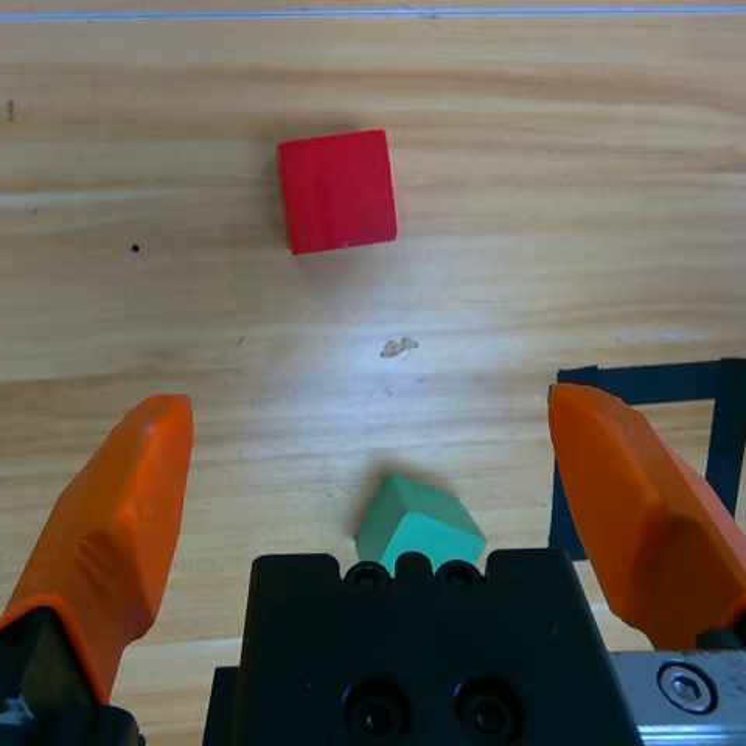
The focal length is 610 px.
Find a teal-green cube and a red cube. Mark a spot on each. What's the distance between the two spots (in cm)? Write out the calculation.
Teal-green cube: at (414, 516), depth ~ 25.8 cm
Red cube: at (338, 185), depth ~ 22.2 cm
Offset in the image plane ~ 13.2 cm
Depth offset = 25.8 - 22.2 = 3.6 cm
Total distance = sqrt(offset in the image plane**2 + depth offset**2) = sqrt(13.2**2 + 3.6**2) = 13.7 cm
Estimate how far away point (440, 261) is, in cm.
27.4
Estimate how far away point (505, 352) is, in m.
0.29
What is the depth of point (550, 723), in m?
0.06
